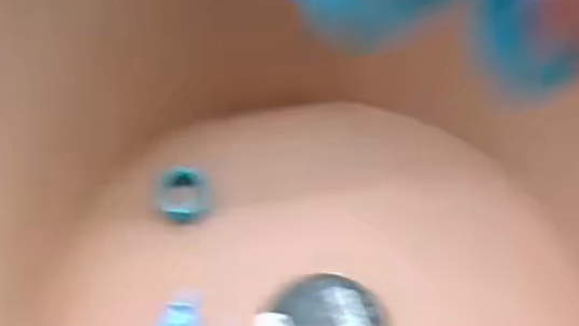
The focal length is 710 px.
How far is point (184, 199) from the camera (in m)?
0.354
